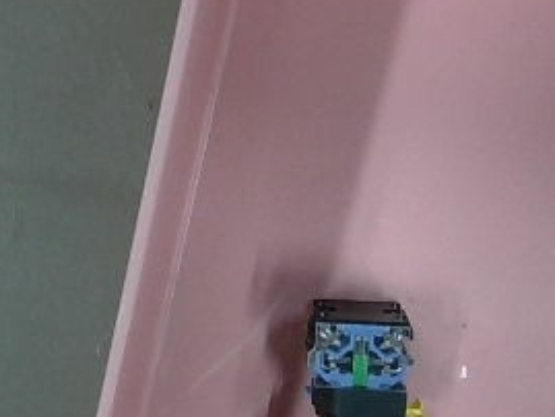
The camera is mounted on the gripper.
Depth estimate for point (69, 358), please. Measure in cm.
Around 37 centimeters
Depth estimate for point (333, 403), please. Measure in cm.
Around 34 centimeters
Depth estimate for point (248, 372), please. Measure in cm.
Around 37 centimeters
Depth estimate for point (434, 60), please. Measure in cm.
Around 35 centimeters
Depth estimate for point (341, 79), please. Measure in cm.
Around 35 centimeters
